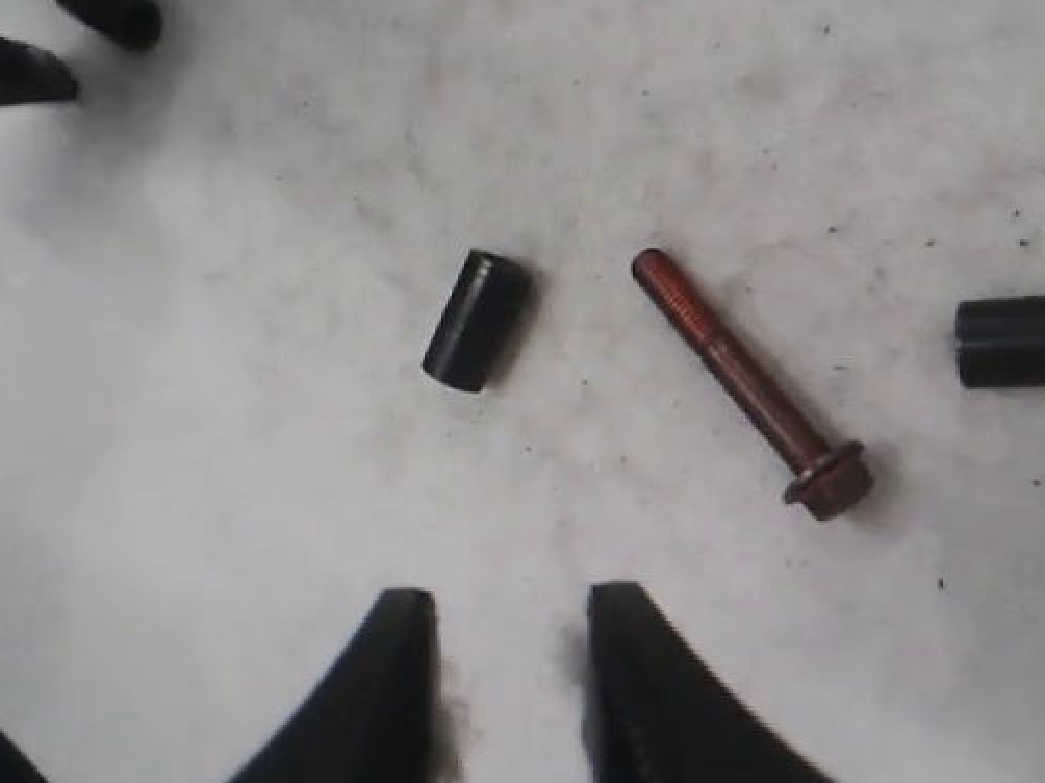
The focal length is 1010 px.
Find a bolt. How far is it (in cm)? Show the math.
Location: (750, 384)
Edge pixels: (657, 309), (854, 503)
Apparent size = sqrt((854 - 657)^2 + (503 - 309)^2) = 276 px
Real size ≈ 6.3 cm
Depth = focal length * real size / apparent size = 1010 * 6.3 / 276 = 23.1 cm
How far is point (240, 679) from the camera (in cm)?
32.4
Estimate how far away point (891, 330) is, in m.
0.225
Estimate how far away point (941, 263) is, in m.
0.220
